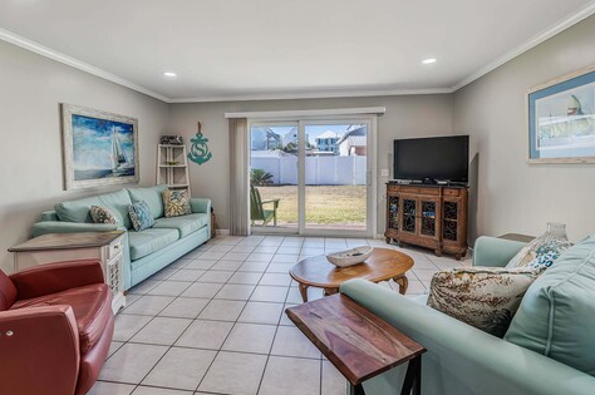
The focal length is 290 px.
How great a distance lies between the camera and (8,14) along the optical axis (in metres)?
2.03

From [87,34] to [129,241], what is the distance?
6.37ft

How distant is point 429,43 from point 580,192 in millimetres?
1740

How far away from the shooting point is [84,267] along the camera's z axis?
203 cm

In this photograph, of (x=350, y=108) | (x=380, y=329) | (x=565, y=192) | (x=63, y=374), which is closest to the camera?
(x=380, y=329)

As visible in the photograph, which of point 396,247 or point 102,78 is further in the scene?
point 396,247

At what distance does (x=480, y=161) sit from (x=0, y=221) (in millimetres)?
5027

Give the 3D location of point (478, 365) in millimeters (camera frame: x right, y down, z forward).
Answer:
(518, 475, 885)

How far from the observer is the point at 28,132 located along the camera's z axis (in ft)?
8.63

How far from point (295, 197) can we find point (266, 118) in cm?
142

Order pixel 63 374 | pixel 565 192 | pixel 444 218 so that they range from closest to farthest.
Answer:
pixel 63 374, pixel 565 192, pixel 444 218

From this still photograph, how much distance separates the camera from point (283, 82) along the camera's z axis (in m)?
3.86

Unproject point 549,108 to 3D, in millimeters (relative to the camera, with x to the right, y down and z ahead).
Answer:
(2161, -779, 2453)

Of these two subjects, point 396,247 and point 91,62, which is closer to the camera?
point 91,62

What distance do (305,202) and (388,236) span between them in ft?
4.62

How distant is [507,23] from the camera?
2259mm

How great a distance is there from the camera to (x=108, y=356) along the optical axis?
2.03 m

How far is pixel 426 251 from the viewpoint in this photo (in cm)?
412

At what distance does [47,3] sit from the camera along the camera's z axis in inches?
73.9

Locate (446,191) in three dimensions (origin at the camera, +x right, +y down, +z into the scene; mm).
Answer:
(1877, -102, 3696)

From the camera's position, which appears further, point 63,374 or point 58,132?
point 58,132

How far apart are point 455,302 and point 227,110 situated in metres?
4.50

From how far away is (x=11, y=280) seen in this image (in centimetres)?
195
